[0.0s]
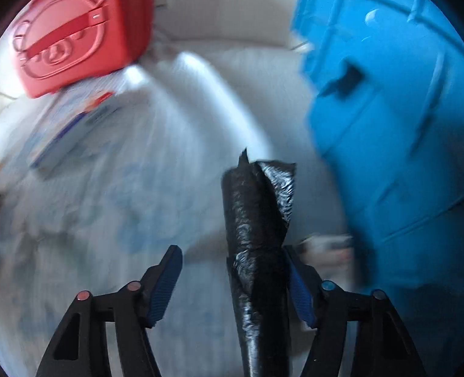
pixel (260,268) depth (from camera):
0.084m
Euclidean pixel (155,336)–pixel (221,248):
0.076m
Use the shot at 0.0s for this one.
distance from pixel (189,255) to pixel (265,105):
0.174m
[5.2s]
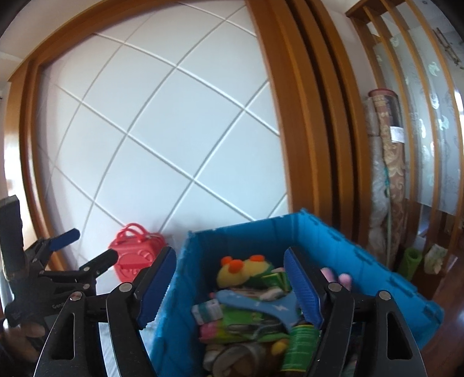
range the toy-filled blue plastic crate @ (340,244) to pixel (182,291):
0.366m
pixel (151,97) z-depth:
0.794m
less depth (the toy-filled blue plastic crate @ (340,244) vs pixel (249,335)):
pixel (249,335)
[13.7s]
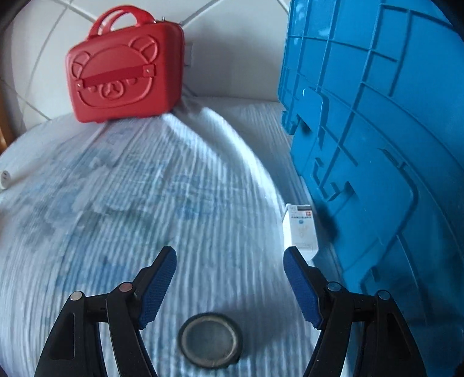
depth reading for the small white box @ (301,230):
0.187m
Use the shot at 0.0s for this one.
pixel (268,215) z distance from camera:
0.098m
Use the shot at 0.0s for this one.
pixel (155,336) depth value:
0.083m
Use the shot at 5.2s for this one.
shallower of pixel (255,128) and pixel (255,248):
pixel (255,248)
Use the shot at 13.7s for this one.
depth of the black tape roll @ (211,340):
0.122m
